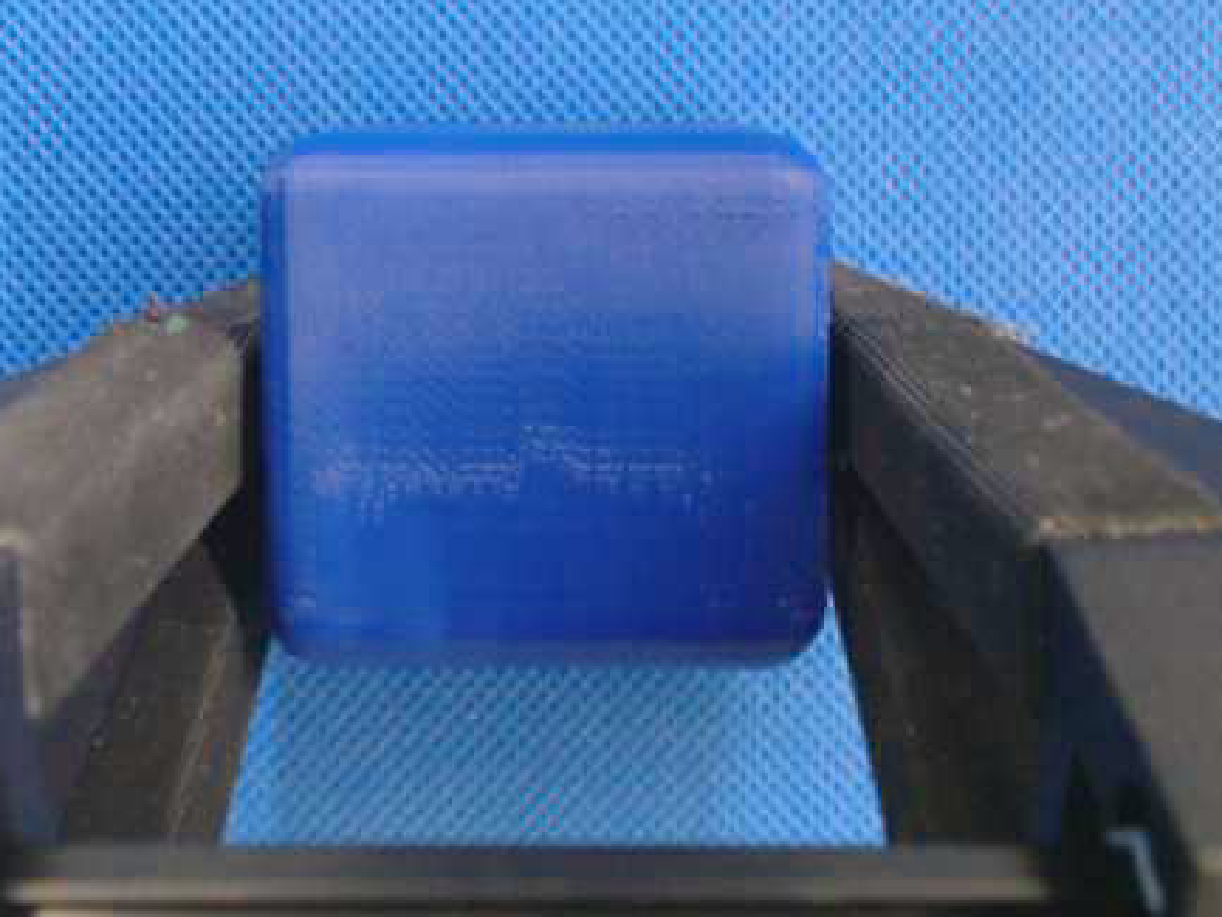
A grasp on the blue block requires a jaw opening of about 40 mm.
